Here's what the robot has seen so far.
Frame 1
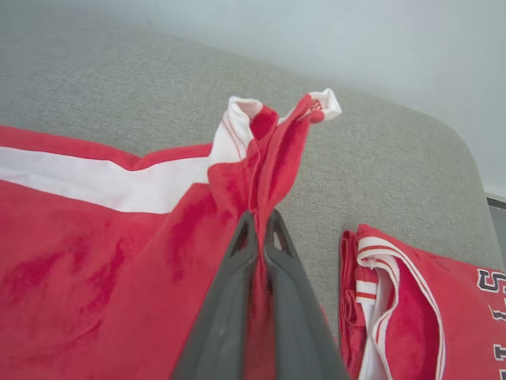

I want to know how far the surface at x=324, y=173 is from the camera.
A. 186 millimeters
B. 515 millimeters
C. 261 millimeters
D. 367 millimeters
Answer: C
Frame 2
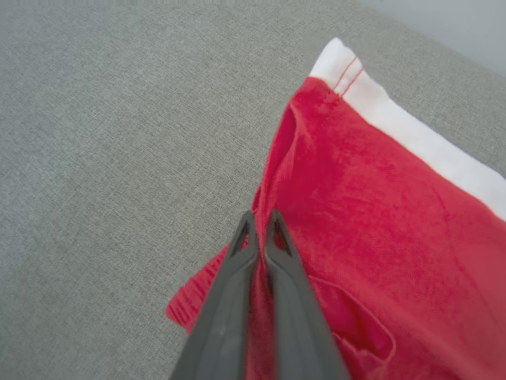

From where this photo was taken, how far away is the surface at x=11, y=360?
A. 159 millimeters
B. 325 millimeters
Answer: A
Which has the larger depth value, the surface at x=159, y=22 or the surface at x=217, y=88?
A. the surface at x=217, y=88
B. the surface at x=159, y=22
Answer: B
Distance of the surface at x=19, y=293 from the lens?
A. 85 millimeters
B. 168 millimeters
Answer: B
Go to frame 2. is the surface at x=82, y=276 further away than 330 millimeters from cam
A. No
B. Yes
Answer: A
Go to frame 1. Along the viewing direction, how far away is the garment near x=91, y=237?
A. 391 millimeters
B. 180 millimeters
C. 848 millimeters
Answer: B
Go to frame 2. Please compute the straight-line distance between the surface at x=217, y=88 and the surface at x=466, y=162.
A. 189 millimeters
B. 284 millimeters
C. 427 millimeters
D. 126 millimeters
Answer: A
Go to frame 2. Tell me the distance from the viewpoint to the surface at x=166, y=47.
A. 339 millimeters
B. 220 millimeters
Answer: B
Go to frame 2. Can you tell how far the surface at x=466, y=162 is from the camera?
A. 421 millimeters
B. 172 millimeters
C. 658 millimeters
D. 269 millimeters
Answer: B
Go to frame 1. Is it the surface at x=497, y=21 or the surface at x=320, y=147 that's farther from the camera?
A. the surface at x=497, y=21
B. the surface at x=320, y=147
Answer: A
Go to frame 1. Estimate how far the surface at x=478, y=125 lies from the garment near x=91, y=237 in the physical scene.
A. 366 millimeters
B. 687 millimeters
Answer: B
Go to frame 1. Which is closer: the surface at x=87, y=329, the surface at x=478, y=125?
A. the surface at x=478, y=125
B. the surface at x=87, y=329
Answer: B
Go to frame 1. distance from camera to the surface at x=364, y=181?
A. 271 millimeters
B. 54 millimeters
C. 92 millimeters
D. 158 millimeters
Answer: A
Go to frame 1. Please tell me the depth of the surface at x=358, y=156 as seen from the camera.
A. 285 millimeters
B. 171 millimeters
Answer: A
